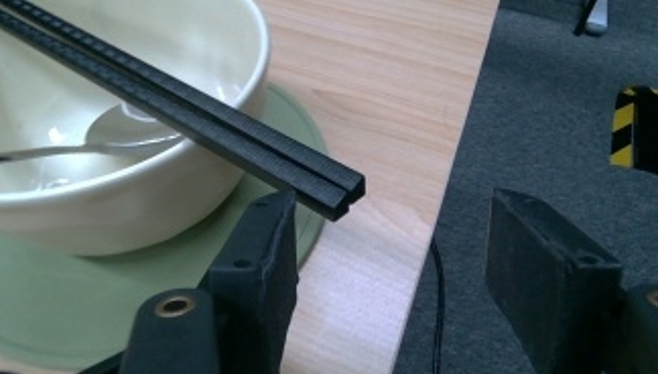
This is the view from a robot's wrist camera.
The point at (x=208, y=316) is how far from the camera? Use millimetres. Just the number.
64

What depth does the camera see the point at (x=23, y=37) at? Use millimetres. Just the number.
152

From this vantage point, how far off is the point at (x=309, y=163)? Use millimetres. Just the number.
96

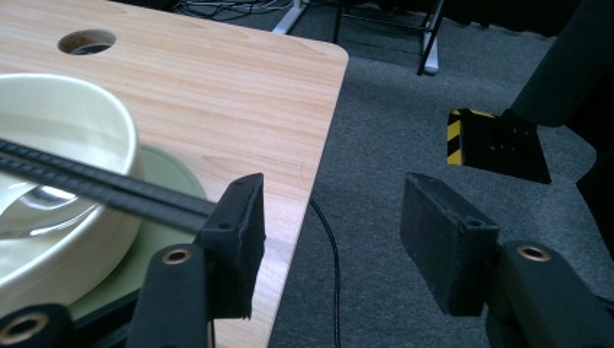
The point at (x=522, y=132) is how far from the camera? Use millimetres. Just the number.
1152

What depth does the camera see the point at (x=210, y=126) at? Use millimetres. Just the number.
246

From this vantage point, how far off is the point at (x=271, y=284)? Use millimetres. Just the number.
172

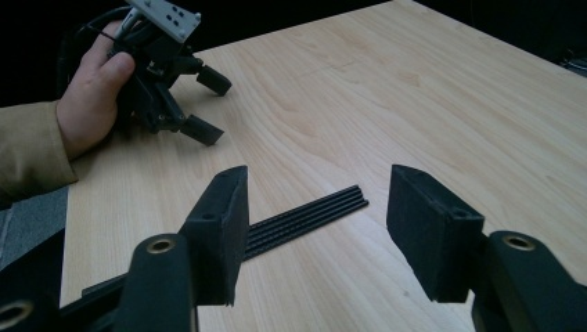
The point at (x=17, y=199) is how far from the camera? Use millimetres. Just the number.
305

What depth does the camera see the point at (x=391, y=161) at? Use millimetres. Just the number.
300

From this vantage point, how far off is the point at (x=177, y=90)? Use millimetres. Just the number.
408

